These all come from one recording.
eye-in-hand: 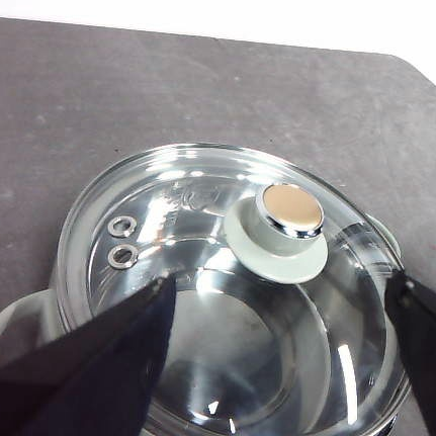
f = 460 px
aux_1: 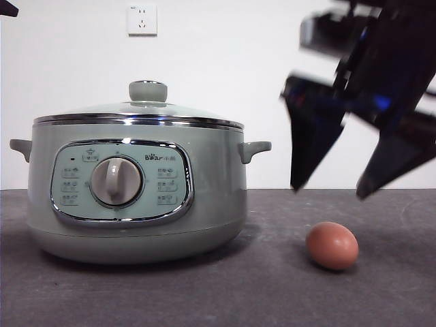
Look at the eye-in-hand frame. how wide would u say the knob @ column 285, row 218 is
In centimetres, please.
Roughly 5.6cm.
